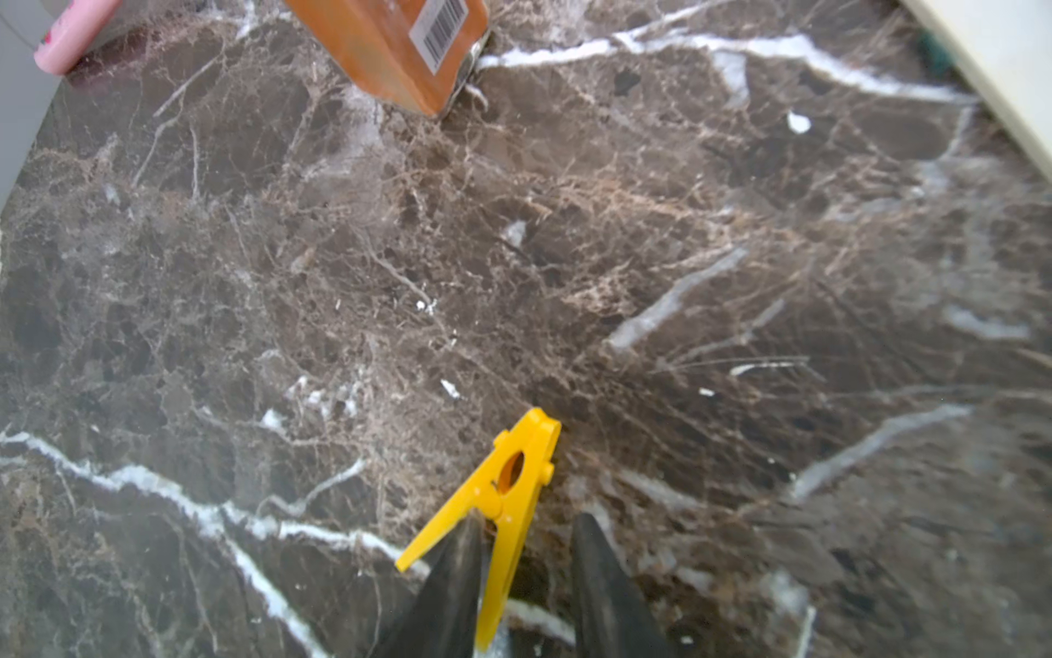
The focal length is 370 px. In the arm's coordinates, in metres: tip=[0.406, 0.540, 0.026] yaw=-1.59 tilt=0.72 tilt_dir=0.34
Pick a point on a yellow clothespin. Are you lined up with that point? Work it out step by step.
Yellow clothespin: pixel (507, 491)
Spot straight below the gripper: (525, 537)
Gap right in the picture ≈ -0.004 m
Gap up in the picture ≈ 0.011 m
Picture right, in the arm's axes = (cos(yaw), sin(yaw)) = (cos(-1.59), sin(-1.59)) = (-0.019, -1.000)
Picture up, in the arm's axes = (-sin(yaw), cos(yaw)) = (1.000, -0.019)
Move = gap right × picture right + gap up × picture up = -0.004 × (-0.019, -1.000) + 0.011 × (1.000, -0.019) = (0.011, 0.004) m
Goal = tip + move = (0.406, 0.540) + (0.011, 0.004) = (0.417, 0.544) m
Length of the move = √(0.011² + 0.004²) = 0.012 m
Lined up (within 0.02 m)? 0.012 < 0.02, so yes
